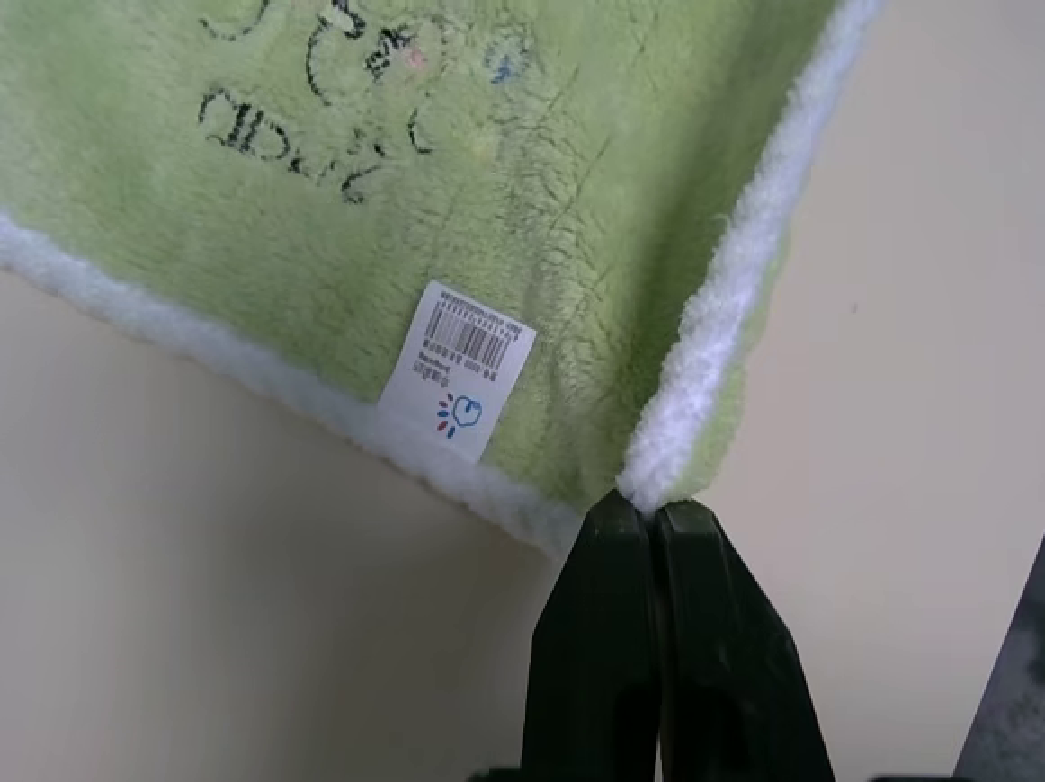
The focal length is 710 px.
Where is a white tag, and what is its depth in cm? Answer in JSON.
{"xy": [459, 365], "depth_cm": 15.3}
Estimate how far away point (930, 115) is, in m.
0.185
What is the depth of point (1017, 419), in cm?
19.4
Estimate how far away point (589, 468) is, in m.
0.151
